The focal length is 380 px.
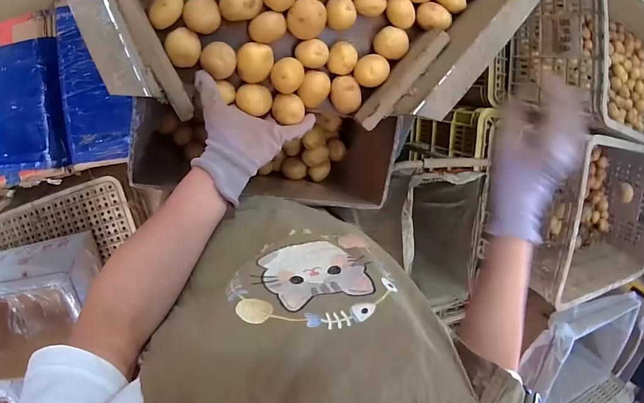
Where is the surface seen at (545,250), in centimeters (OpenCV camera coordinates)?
(47.7, 9.6, 70.5)

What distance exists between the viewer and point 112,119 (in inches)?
27.84

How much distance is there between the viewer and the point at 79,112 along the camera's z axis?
69.8cm

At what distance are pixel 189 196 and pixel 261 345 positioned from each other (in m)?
0.18

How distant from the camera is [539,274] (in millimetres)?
708

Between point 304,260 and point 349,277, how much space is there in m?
0.04

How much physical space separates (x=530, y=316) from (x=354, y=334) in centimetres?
75.3

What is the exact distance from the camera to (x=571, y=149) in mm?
323

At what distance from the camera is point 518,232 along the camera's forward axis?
354 mm

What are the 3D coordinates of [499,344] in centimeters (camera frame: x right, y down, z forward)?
(19.4, 14.8, 35.6)

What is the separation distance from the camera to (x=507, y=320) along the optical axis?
35.6 cm

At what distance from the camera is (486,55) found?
1.320 ft

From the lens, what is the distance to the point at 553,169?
12.96 inches

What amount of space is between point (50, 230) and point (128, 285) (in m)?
0.83

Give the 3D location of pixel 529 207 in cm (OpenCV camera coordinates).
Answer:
(21.1, 0.3, 34.6)

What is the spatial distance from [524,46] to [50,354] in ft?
3.37

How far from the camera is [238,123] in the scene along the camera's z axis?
412 mm

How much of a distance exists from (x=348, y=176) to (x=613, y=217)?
0.92 metres
